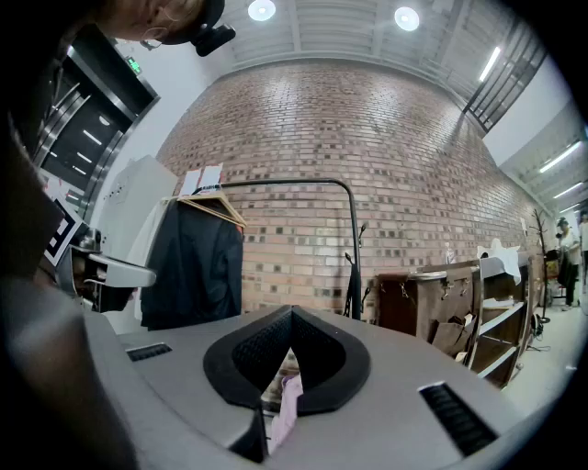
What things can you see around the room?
I can see dark clothing on hangers, a metal clothes rail, a brown case-like piece, shelves, ceiling lights and people.
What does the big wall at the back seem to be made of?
Bricks.
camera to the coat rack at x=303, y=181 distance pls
74.5 cm
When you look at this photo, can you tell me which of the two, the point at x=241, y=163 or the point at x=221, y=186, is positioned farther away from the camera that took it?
the point at x=241, y=163
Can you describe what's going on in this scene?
This is a wide, fisheye view of an indoor room with a tall wall and bright ceiling lights. Dark clothing hangs from a metal rail on the left, and a brown case-like piece and some shelving stand on the right. Part of a person's head shows at the top left, and someone else is standing far off on the right.
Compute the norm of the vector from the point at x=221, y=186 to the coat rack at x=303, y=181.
52.6 cm
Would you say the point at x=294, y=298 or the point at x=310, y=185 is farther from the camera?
the point at x=310, y=185
